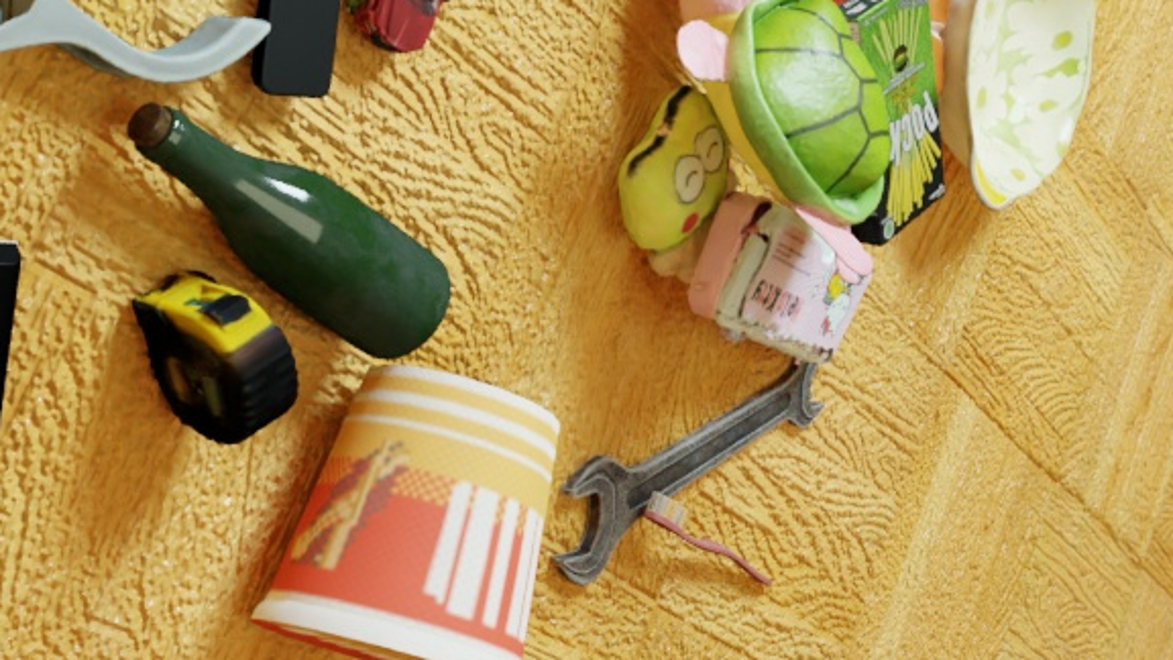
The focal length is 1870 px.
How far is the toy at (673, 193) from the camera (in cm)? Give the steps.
Endpoints: (706, 96), (638, 249)
Physical span: about 9.2 cm
Apparent span = sqrt((706 - 638)^2 + (249 - 96)^2) = 167 px
Depth = focal length * physical span / apparent span = 1870 * 9.2 / 167 = 103.0 cm
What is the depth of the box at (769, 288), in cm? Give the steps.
Endpoints: (700, 251), (856, 309)
Physical span: about 9.7 cm
Apparent span = sqrt((856 - 700)^2 + (309 - 251)^2) = 166 px
Depth = focal length * physical span / apparent span = 1870 * 9.7 / 166 = 109.3 cm
